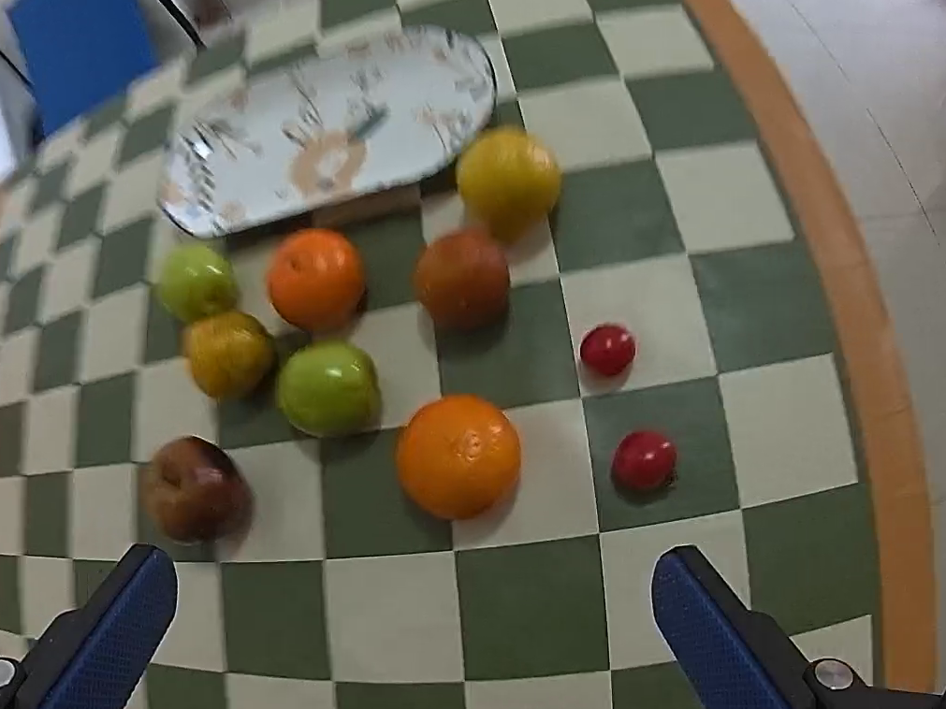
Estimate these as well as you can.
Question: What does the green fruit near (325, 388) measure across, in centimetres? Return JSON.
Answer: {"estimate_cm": 6}

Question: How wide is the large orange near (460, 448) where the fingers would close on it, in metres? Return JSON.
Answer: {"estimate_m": 0.06}

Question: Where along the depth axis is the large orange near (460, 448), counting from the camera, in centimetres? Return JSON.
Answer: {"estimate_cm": 28}

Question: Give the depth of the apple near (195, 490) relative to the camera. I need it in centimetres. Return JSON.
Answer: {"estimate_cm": 31}

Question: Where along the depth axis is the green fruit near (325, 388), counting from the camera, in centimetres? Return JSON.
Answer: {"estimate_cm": 31}

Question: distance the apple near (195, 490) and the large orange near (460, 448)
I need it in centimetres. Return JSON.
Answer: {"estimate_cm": 15}

